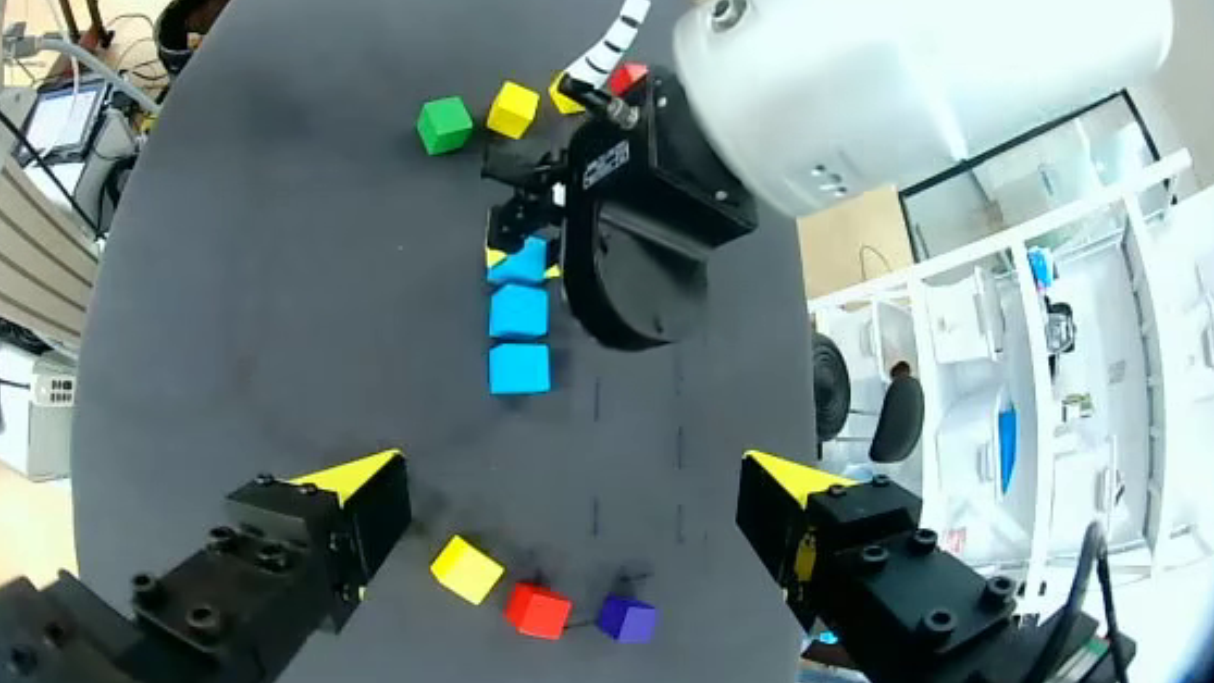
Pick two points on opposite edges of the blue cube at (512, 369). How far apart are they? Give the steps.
Actual span ≈ 3.8 cm
Edges: (490, 369), (549, 369)
Apparent span = 549 - 490 = 59 px
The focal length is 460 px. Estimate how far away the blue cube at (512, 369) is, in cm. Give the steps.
Depth = focal length * actual span / apparent span = 460 * 3.8 / 59 = 29.6 cm
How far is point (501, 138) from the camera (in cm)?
36.1
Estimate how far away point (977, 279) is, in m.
1.06
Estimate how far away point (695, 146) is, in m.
0.17
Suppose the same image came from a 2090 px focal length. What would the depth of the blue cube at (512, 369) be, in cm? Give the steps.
Depth = focal length * actual span / apparent span = 2090 * 3.8 / 59 = 134.6 cm
